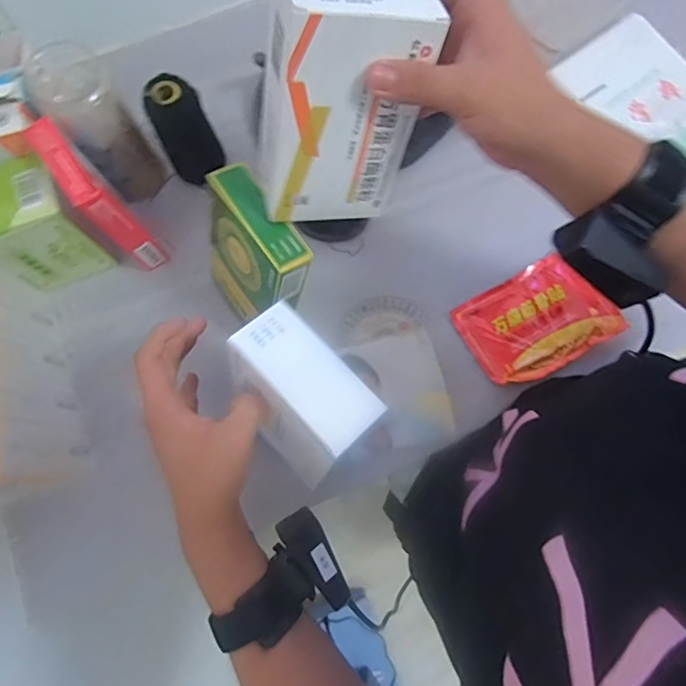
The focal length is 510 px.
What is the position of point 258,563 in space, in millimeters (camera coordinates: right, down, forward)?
(-58, 152, 353)

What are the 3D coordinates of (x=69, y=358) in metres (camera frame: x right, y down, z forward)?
(-0.260, 0.015, 0.489)

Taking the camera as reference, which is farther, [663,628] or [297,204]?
[297,204]

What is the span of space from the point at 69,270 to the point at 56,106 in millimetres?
149

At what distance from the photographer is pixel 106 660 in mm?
564

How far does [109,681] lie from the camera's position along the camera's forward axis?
1.815 feet

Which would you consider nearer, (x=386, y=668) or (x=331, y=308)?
(x=331, y=308)

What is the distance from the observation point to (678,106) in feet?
1.775

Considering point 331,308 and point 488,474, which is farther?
point 331,308

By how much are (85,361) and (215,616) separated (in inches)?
11.24

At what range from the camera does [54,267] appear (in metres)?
0.476

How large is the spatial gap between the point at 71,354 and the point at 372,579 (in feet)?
3.258

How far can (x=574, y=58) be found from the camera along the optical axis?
558 mm

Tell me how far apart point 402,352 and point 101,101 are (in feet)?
1.092

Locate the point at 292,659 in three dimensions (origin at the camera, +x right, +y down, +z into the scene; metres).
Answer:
(-0.034, 0.210, 0.341)

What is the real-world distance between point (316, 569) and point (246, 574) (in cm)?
5.1

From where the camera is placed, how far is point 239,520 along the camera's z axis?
0.362 meters

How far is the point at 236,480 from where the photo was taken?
0.359 meters

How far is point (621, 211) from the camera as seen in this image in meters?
0.304

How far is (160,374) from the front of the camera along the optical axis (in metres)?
0.355

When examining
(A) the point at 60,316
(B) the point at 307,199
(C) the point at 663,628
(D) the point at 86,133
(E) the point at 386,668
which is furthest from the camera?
(E) the point at 386,668

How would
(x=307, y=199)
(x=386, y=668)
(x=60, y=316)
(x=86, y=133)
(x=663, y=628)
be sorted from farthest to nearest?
1. (x=386, y=668)
2. (x=60, y=316)
3. (x=86, y=133)
4. (x=307, y=199)
5. (x=663, y=628)

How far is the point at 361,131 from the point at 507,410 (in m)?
0.260
